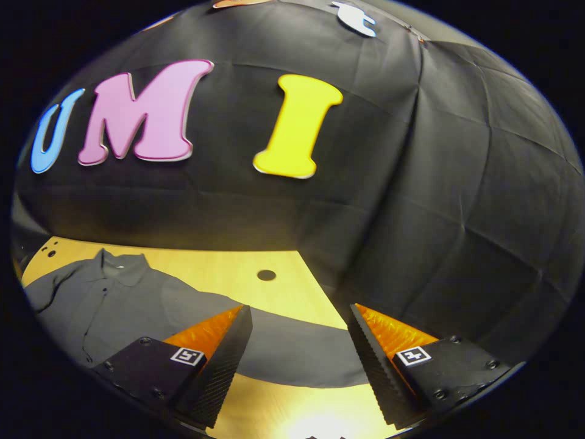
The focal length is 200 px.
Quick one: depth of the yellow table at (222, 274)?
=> 48.0 centimeters
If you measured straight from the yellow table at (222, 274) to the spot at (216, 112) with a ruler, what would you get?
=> 45.5 centimeters
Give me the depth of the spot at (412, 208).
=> 51.8 centimeters
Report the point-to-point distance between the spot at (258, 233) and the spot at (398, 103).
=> 64.5 centimeters
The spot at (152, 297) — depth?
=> 31.9 centimeters
